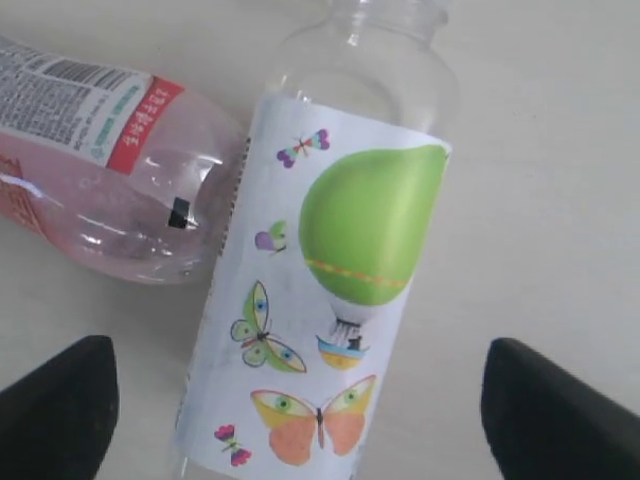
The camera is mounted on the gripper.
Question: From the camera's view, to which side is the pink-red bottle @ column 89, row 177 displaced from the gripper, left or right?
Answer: left

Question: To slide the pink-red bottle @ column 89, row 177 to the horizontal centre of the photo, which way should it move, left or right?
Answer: right

